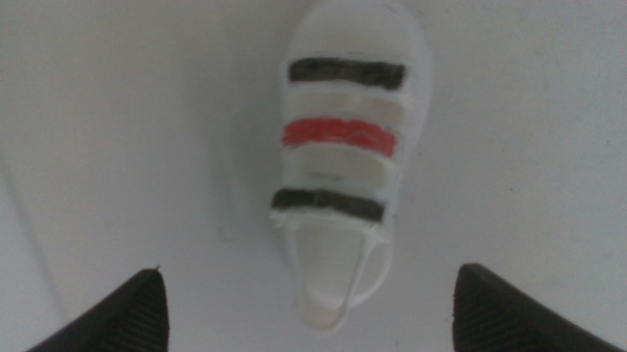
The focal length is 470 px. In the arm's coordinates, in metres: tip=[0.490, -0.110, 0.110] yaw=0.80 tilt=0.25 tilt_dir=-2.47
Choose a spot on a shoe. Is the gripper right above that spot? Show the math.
Shoe: pixel (341, 156)
Going straight down, the gripper lands at: (338, 234)
Error right in the picture ≈ 0.000 m
Error up in the picture ≈ 0.026 m
Picture right, in the arm's axes = (cos(yaw), sin(yaw)) = (cos(0.80), sin(0.80)) = (0.697, 0.717)
Picture up, in the arm's axes = (-sin(yaw), cos(yaw)) = (-0.717, 0.697)
Move = error right · picture right + error up · picture up = 0.000 · (0.697, 0.717) + 0.026 · (-0.717, 0.697) = (-0.019, 0.018) m
New position = tip + move = (0.490, -0.110) + (-0.019, 0.018) = (0.471, -0.092) m
Distance to move = √((-0.019)² + 0.018²) = 0.026 m
Lined up (within 0.02 m)? 0.026 ≥ 0.02, so no
